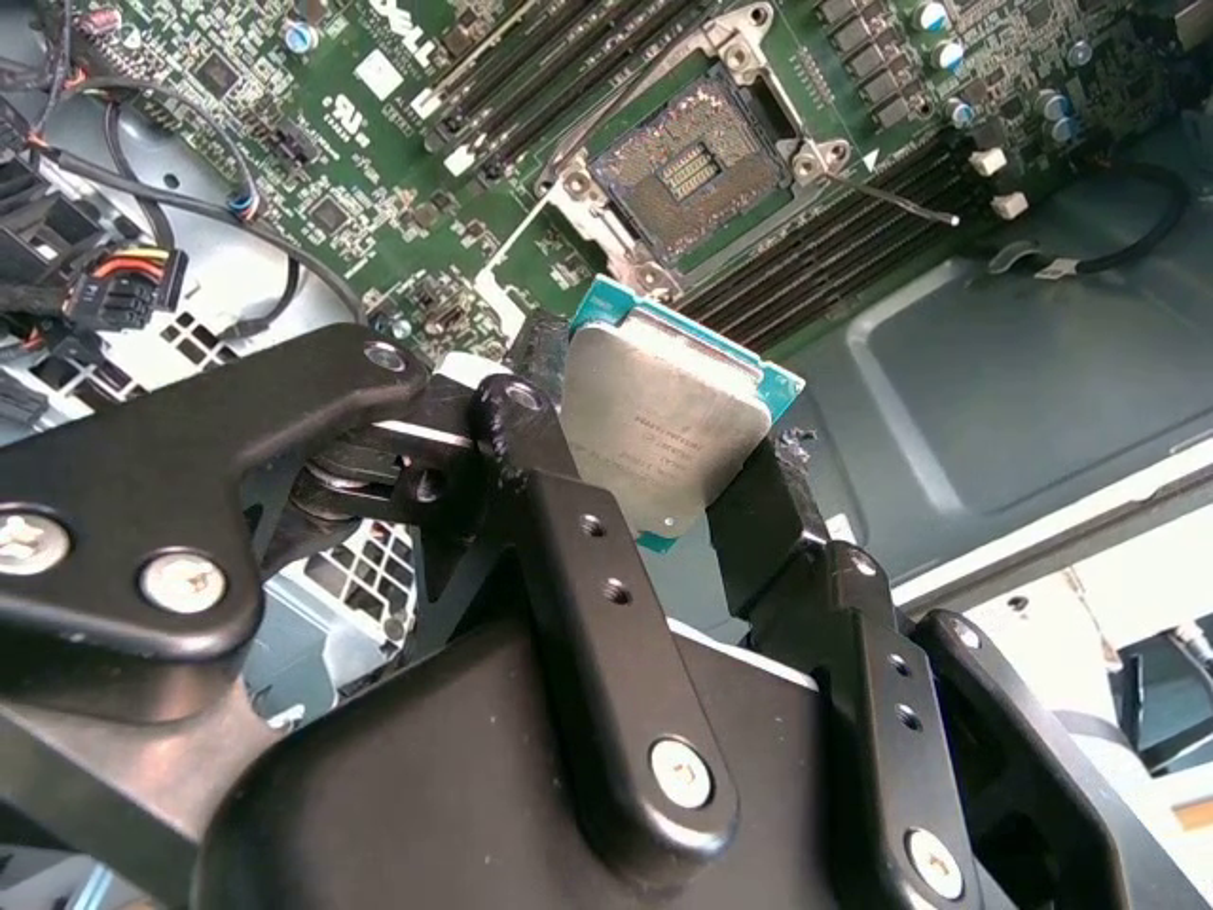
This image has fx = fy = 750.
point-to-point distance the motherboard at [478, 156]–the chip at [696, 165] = 8.0 cm
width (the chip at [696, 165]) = 5.8 cm
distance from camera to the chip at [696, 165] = 27.8 cm
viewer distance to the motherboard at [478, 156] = 27.4 cm
